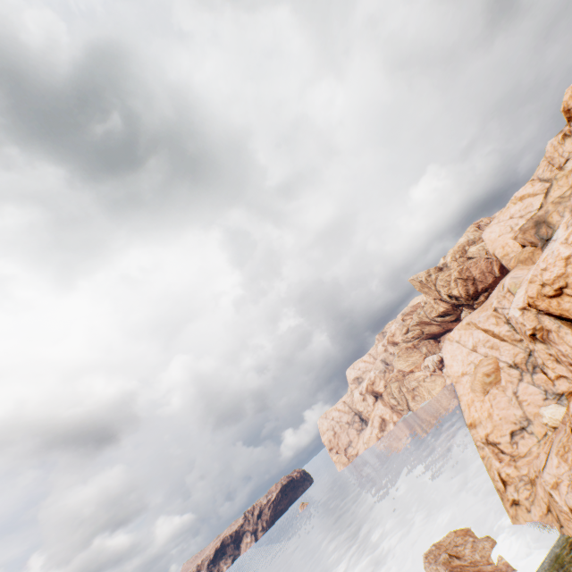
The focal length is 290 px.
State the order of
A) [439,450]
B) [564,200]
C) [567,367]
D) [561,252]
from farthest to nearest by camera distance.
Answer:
[439,450] → [564,200] → [567,367] → [561,252]

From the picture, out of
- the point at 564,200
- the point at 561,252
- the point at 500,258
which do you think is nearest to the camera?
the point at 561,252

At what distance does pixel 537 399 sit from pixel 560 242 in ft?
76.8

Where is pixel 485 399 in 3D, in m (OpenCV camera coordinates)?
(30.05, 17.01, 43.03)

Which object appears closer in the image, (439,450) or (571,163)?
(571,163)

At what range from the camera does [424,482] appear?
62.7 meters

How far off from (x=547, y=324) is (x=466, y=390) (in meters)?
21.4

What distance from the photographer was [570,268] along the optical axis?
77.6 feet

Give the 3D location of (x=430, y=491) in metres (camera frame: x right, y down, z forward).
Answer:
(28.91, 41.08, 57.28)

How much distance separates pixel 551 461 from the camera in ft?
88.5

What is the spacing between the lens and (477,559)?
109 ft

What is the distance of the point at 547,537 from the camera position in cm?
2944

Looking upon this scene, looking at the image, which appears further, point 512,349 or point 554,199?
point 512,349

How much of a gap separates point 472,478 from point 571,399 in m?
32.4

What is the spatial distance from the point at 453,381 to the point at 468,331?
9.21 metres

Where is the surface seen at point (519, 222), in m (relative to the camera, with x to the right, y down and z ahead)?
(36.65, -9.88, 44.84)

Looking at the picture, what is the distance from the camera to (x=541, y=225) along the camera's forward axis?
113 ft

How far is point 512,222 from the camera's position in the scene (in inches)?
1815

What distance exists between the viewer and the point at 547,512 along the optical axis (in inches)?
1228

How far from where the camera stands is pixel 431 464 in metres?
68.6

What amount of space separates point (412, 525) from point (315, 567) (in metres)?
32.7

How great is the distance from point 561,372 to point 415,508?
146 ft

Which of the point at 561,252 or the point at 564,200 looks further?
the point at 564,200
